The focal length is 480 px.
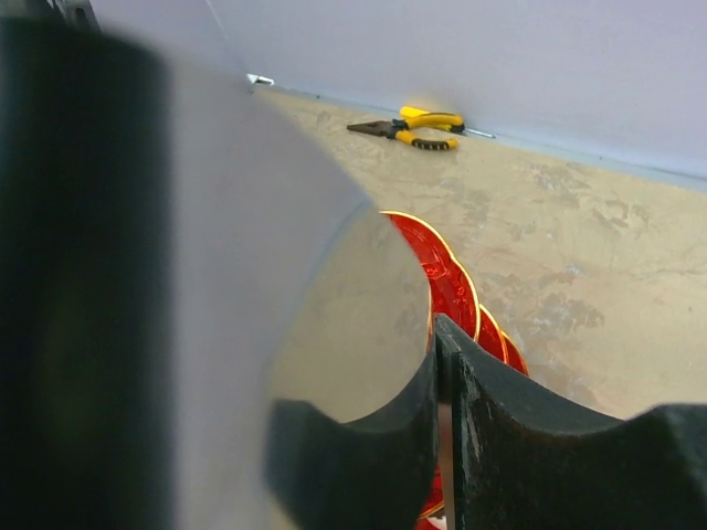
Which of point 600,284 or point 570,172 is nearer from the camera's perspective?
point 600,284

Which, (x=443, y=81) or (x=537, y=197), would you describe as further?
(x=443, y=81)

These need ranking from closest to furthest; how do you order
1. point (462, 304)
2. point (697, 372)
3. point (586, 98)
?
1. point (462, 304)
2. point (697, 372)
3. point (586, 98)

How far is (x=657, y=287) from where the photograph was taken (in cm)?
46.8

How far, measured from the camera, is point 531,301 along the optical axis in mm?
496

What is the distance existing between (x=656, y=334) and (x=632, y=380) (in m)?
0.05

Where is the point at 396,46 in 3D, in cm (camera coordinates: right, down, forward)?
(5.5, -28.0, 61.7)

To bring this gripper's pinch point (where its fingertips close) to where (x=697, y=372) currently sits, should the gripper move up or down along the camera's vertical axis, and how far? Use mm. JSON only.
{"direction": "down", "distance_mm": 80}

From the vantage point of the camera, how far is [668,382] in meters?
0.42

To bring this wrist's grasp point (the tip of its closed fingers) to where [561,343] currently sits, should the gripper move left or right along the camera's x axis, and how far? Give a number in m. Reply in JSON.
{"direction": "right", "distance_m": 0.204}

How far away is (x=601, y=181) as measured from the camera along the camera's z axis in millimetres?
544

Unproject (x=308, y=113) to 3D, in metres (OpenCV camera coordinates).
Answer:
(-0.067, -0.231, 0.735)

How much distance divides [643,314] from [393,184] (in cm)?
32.1

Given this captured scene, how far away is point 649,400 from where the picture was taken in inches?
16.58

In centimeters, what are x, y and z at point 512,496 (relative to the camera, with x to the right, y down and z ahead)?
(2.0, 3.0, 6.0)

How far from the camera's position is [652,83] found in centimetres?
47.8

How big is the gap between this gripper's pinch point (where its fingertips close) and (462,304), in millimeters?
120

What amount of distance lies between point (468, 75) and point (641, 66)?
193 millimetres

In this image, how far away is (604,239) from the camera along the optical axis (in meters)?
0.51

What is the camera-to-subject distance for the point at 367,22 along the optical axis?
609 millimetres

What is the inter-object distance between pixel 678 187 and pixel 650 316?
16.3 centimetres

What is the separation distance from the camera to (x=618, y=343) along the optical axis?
0.45m

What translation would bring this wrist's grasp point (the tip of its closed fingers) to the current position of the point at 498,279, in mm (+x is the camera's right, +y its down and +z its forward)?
(155, -1, 368)

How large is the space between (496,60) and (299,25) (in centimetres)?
28.6

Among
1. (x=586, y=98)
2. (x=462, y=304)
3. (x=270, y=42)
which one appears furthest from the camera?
(x=270, y=42)

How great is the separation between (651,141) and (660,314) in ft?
0.68

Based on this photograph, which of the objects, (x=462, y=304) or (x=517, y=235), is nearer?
(x=462, y=304)
